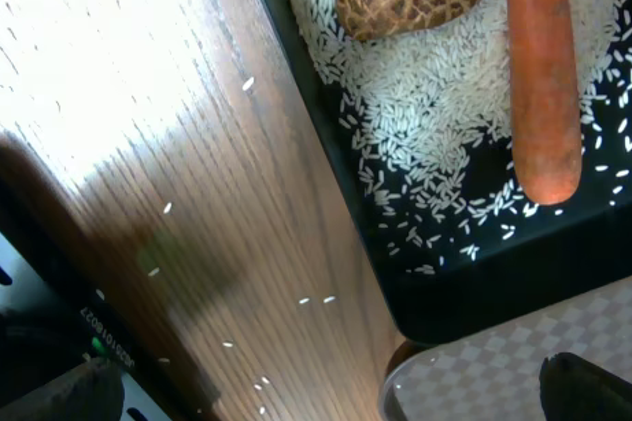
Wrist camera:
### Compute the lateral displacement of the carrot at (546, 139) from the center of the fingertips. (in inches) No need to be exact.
Right: 4 in.

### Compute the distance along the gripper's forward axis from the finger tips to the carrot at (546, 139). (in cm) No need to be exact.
11 cm.

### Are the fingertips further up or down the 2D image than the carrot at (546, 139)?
Down.

